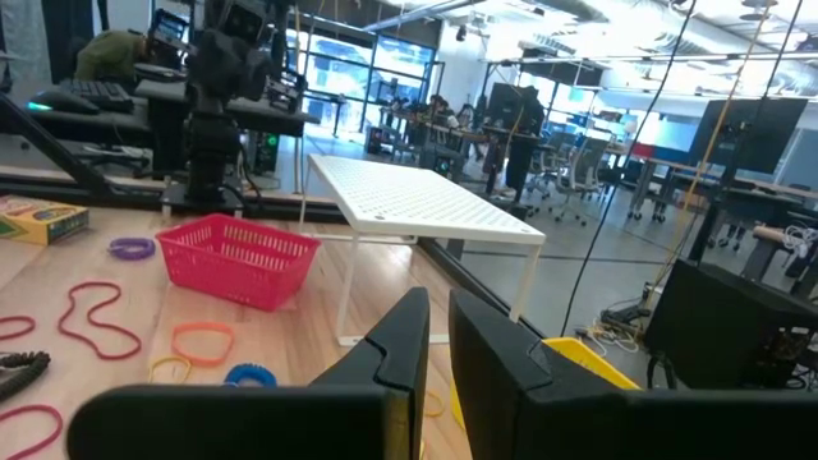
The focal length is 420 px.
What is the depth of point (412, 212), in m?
0.438
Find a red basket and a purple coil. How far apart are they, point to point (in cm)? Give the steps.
Red basket: at (234, 260), depth ~ 43.6 cm
Purple coil: at (129, 248), depth ~ 52.2 cm
Difference across the image ~ 17.0 cm
Depth difference = 52.2 - 43.6 = 8.6 cm
Distance = sqrt(difference across the image**2 + depth difference**2) = sqrt(17.0**2 + 8.6**2) = 19.1 cm
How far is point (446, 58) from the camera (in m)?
4.255
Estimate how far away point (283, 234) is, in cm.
54.5
